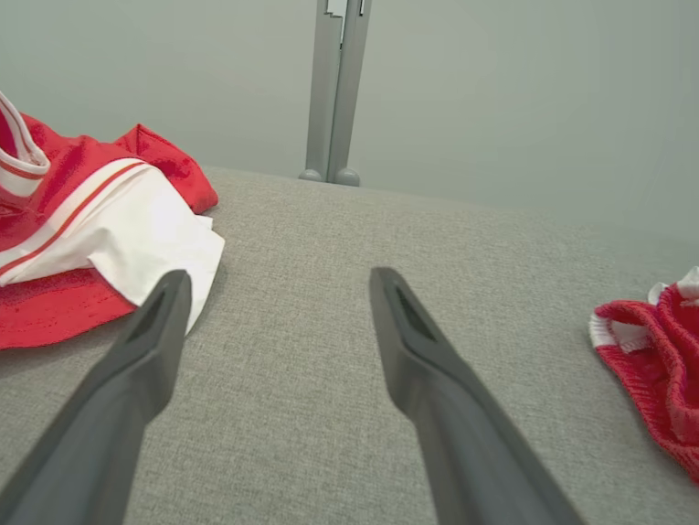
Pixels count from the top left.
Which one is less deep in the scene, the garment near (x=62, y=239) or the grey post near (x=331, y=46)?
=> the garment
